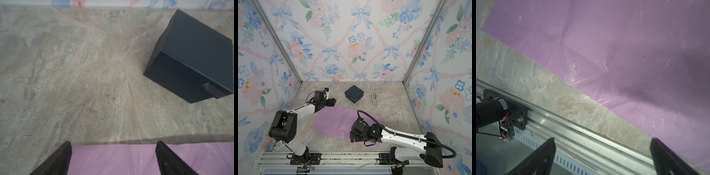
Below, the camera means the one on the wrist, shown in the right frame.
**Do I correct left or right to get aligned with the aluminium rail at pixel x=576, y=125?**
left

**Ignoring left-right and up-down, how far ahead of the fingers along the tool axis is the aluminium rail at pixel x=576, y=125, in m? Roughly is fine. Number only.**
0.11

